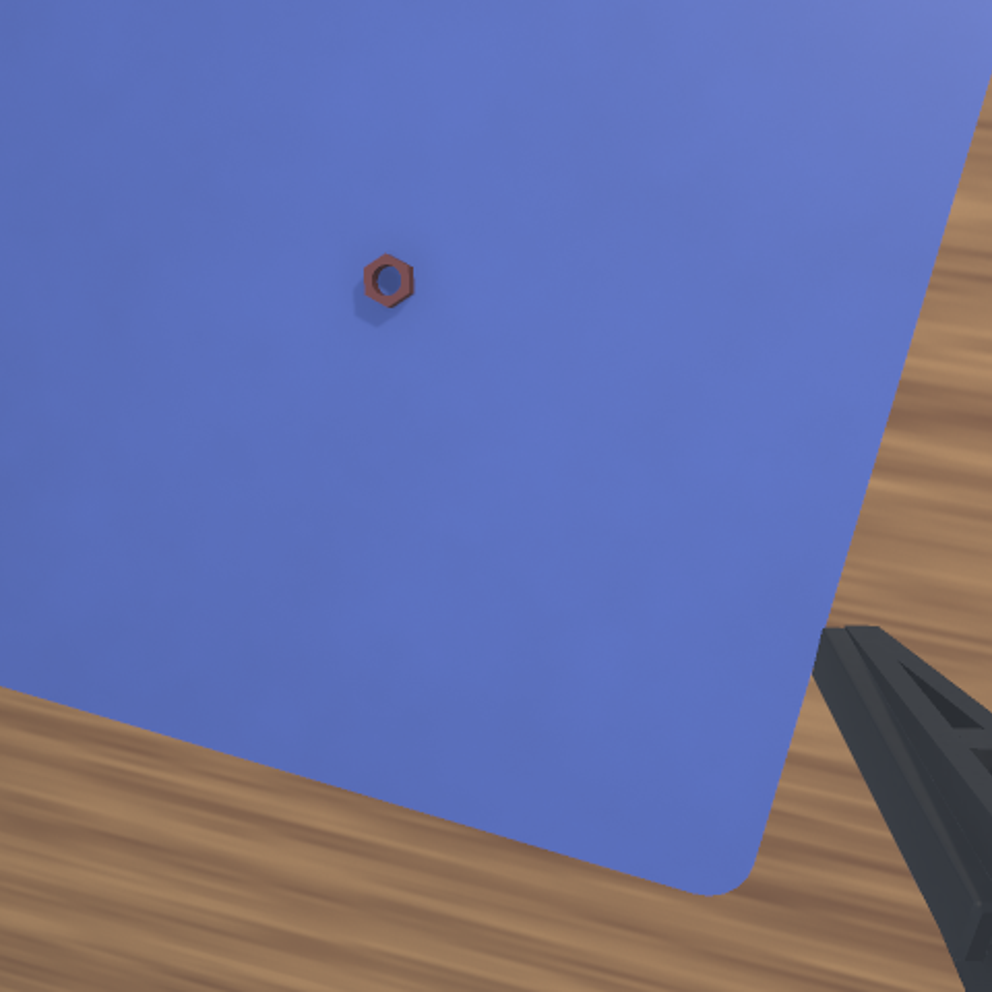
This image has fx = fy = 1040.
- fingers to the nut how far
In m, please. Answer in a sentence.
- The distance separating the nut from the fingertips is 0.205 metres.
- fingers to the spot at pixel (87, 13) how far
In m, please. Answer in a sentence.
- The distance separating the spot at pixel (87, 13) from the fingertips is 0.269 metres.
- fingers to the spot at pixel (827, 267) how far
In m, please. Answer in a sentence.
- The distance separating the spot at pixel (827, 267) from the fingertips is 0.216 metres.
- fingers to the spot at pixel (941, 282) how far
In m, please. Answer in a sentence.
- The distance separating the spot at pixel (941, 282) from the fingertips is 0.226 metres.
